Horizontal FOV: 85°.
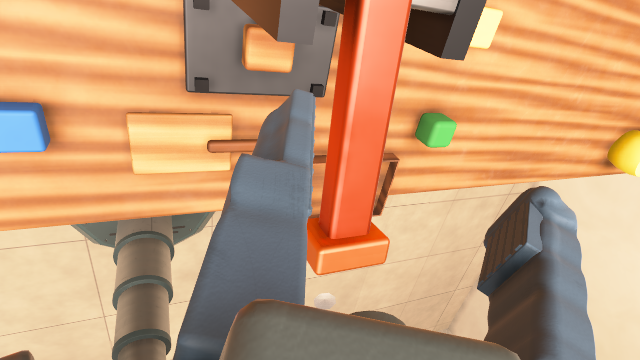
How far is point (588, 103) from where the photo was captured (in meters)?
0.769

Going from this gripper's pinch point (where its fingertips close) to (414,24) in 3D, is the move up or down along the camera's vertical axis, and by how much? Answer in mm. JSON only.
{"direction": "up", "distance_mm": 88}

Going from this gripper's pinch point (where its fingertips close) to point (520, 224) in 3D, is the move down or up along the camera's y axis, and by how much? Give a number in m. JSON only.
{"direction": "down", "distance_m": 0.039}

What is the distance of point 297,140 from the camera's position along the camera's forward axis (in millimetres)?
108

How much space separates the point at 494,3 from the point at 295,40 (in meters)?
0.495

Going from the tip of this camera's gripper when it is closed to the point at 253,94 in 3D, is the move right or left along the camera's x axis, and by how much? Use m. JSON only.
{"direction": "left", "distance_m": 0.083}

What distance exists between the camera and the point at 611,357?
6.840 feet

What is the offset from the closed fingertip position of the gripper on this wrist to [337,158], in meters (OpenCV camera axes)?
(0.017, 0.009, 0.072)

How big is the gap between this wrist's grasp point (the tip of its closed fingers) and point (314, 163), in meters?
0.399

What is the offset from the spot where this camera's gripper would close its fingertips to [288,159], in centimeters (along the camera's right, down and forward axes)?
(-0.3, 1.7, -5.0)

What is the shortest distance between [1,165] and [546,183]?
276.0cm

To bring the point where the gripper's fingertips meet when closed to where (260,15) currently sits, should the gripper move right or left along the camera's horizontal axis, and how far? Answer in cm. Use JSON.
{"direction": "left", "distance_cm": 3.0}

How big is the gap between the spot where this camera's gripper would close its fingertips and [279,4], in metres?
0.072

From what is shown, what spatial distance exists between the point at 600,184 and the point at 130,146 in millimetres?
2531

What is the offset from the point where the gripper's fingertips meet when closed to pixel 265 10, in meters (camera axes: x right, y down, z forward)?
(-0.025, -0.074, 0.048)

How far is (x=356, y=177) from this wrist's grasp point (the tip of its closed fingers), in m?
0.086

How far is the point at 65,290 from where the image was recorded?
5.008 feet

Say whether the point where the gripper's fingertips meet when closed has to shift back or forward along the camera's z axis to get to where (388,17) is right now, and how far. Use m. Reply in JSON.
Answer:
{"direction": "forward", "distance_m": 0.043}

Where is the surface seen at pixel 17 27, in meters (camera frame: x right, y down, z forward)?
(-0.303, -0.153, 0.348)

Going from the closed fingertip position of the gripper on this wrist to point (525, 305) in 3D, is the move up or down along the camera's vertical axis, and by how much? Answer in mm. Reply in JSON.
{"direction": "down", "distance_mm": 58}
